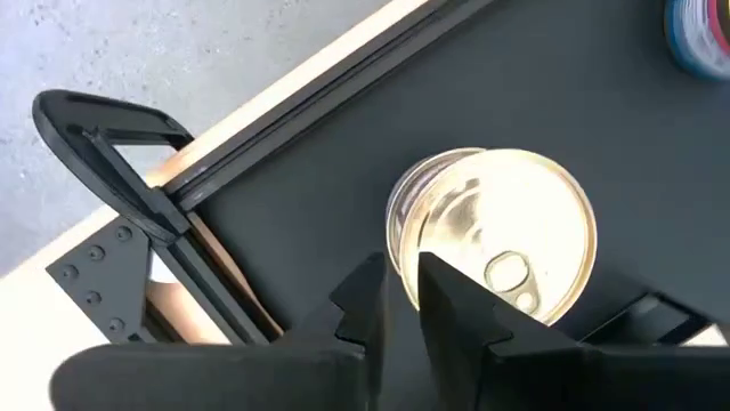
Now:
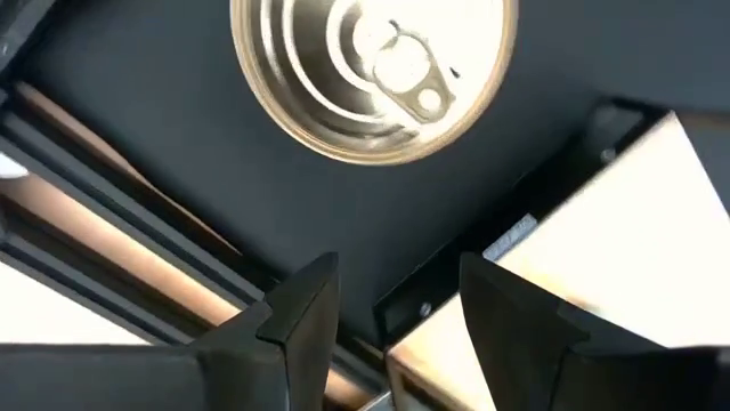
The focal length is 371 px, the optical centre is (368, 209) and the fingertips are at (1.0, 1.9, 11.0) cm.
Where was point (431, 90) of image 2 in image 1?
[527, 294]
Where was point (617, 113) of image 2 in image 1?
[659, 305]
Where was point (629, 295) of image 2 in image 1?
out of view
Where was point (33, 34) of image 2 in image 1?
[223, 186]
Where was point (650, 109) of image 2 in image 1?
[695, 314]
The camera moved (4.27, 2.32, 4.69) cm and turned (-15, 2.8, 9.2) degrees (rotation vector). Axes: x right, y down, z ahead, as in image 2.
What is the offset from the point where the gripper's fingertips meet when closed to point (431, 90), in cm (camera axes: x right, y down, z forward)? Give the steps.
Match in image 1: (527, 294)
Lens distortion: small
Without the rotation = (527, 294) rotated by (15, -2.8, -9.2) degrees = (507, 171)
Shift in y = 171 - 90 = 81 px
Pixels from centre = 171 - 209 = -38 px
Depth = (focal length * move down - pixels from centre * move ahead) / shift = (371 * 2.32 - (-38) * 4.69) / 81 = (860.72 - (-178.22)) / 81 = 1038.94 / 81 = 12.8 cm
Right of the camera = (x - centre x) * depth / focal length = (431 - 368) * 12.8 / 371 = 2.2 cm
Down from the camera = (y - centre y) * depth / focal length = (90 - 209) * 12.8 / 371 = -4.1 cm
Offset = (right, down, depth) - fingertips = (2.2, -4.1, 12.8) - (1.0, 1.9, 11.0) = (1.2, -6.0, 1.8) cm
If I closed now, would that point be between the fingertips? no
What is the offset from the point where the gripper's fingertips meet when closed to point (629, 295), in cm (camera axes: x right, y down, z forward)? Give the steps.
Match in image 1: out of view, so can't triangulate
Depth by eye: about 22.6 cm
Right of the camera: about 16.1 cm
Down from the camera: about 5.3 cm
Offset = (right, down, depth) - fingertips = (16.1, 5.3, 22.6) - (1.0, 1.9, 11.0) = (15.1, 3.4, 11.6) cm
If I closed now, would that point be between the fingertips? no
